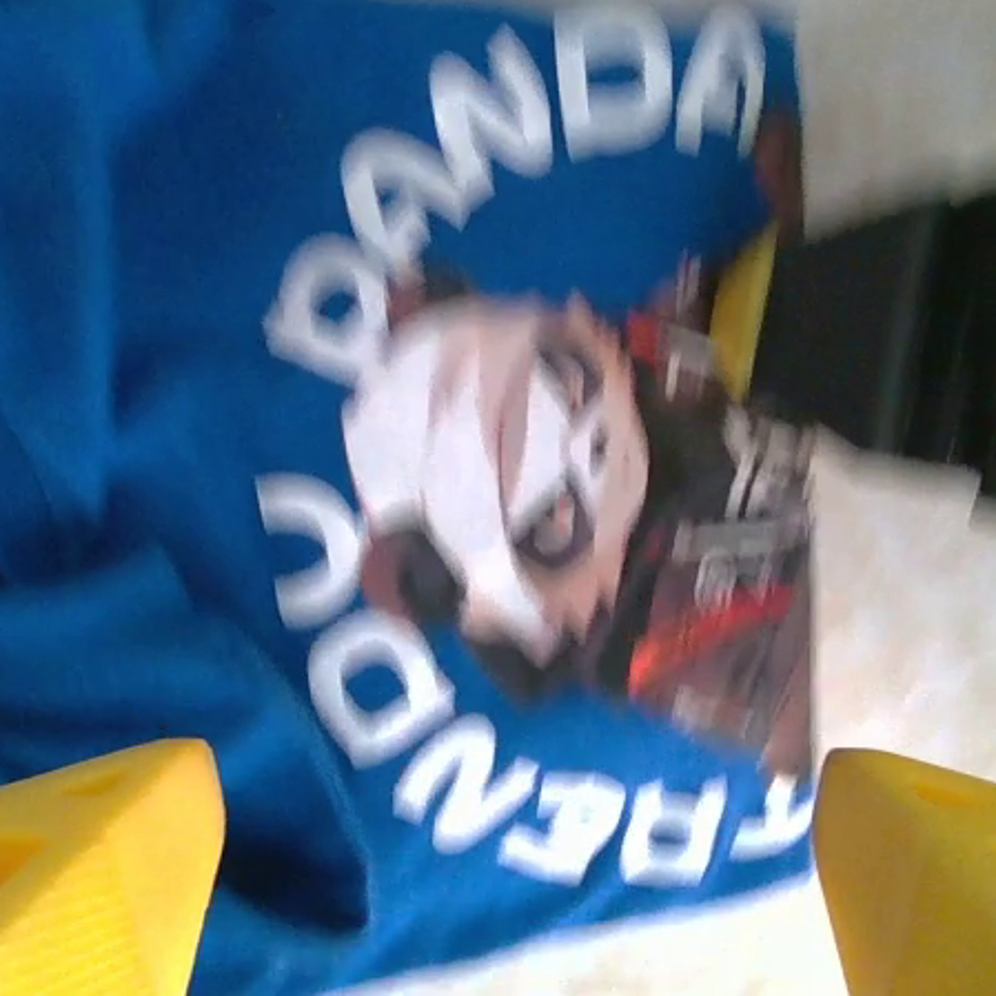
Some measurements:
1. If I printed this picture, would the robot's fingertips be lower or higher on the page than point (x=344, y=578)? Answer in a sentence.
In the picture, the robot's fingertips appear lower than point (x=344, y=578).
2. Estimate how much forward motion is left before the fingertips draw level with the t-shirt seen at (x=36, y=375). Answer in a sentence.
Depth-wise, along the approach, the t-shirt seen at (x=36, y=375) lies in front of the fingers by 8.3 centimetres.
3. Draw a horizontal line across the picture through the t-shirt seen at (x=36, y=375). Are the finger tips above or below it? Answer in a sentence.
The finger tips appear below the t-shirt seen at (x=36, y=375) in the picture.
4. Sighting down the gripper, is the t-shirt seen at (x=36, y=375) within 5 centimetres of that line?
no
